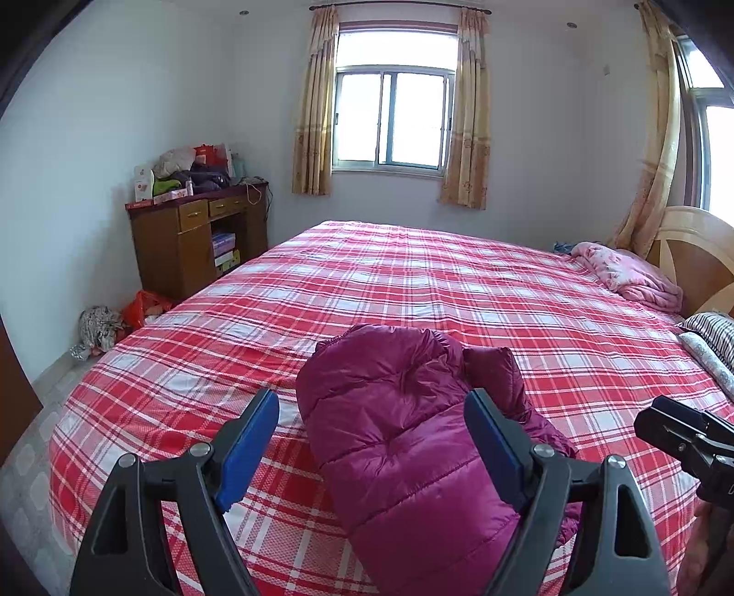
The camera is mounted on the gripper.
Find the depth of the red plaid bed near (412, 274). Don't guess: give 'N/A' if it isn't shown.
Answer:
~795 mm
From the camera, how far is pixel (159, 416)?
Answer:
~262 mm
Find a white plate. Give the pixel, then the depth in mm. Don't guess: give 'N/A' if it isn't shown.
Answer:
N/A
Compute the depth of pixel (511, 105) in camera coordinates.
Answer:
~1557 mm
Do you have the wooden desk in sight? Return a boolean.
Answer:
true
